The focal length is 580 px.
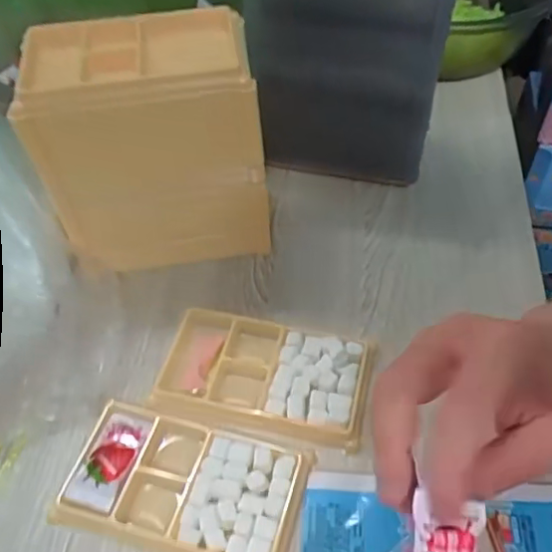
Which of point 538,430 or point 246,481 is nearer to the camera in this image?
point 538,430

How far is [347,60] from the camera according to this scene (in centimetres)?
41.4

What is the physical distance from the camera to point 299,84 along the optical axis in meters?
0.442

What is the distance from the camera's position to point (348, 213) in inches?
18.34

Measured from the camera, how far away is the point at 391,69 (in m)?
0.411

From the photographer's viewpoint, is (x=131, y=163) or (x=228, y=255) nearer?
(x=131, y=163)

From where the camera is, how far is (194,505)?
321 mm

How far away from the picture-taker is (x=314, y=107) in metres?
0.453

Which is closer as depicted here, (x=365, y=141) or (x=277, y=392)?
(x=277, y=392)

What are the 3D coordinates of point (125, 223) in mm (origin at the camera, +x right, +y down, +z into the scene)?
(-105, -36, 406)

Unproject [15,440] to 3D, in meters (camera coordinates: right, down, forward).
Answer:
(-0.162, 0.102, 0.362)

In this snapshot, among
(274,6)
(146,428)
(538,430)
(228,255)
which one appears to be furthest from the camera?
(228,255)

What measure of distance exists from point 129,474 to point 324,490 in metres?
0.112

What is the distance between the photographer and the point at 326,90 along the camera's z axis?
0.439m

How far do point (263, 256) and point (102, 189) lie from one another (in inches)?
5.14

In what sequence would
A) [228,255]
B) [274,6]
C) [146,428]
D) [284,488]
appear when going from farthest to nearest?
[228,255]
[274,6]
[146,428]
[284,488]

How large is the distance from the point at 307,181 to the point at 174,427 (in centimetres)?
24.2

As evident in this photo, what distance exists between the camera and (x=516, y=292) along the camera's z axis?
0.435 m

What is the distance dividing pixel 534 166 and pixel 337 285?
0.434 meters

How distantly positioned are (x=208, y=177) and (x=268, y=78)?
11.2 cm

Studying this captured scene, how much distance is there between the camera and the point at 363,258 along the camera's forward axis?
17.24 inches

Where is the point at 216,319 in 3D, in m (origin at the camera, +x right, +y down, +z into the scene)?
(-0.041, 0.030, 0.406)

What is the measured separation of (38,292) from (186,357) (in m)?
0.108
